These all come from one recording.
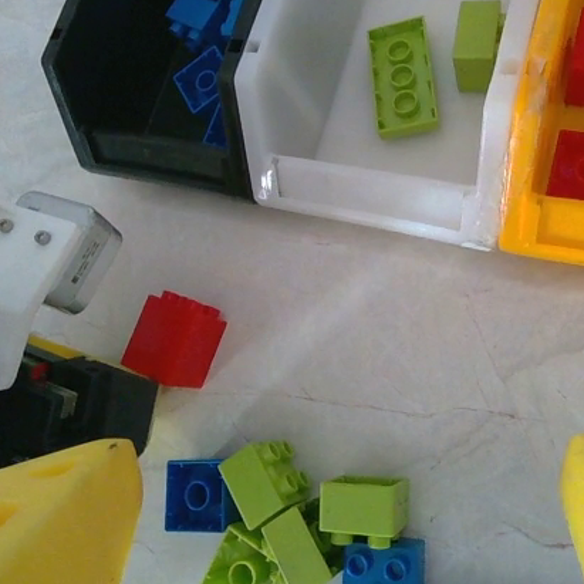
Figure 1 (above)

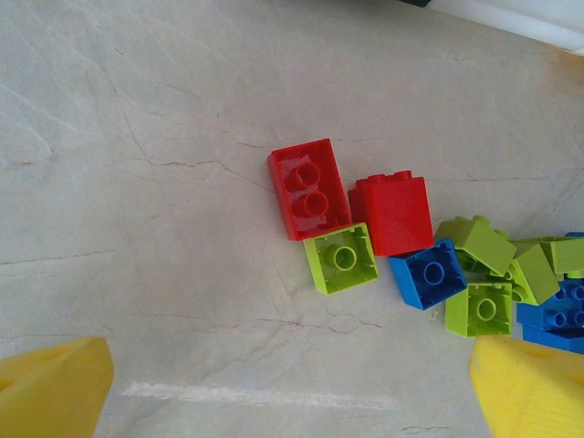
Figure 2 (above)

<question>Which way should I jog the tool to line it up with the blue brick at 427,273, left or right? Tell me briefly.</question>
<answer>Hmm, right.</answer>
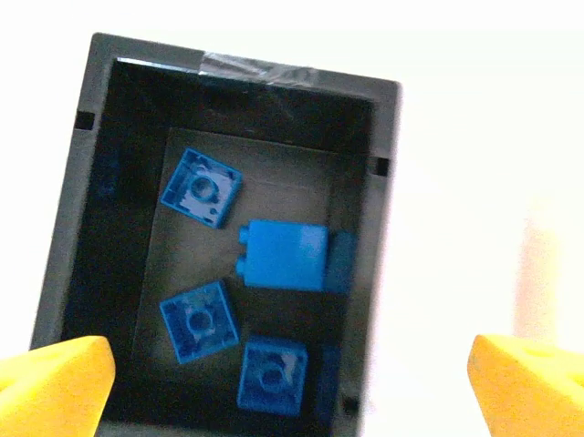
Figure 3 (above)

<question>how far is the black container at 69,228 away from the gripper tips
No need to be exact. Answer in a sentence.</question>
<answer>The fingertips are 4 inches from the black container at 69,228.</answer>
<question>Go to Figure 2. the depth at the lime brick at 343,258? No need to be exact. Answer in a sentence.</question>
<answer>It's roughly 8 inches from the lens.</answer>
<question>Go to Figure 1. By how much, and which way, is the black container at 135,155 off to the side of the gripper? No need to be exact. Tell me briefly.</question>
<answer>Looks like 5 inches to the left.</answer>
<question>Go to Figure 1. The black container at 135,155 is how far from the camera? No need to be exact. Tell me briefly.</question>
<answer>12 inches, roughly.</answer>
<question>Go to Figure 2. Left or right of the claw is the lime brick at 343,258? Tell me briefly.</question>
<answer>Right, that's it.</answer>
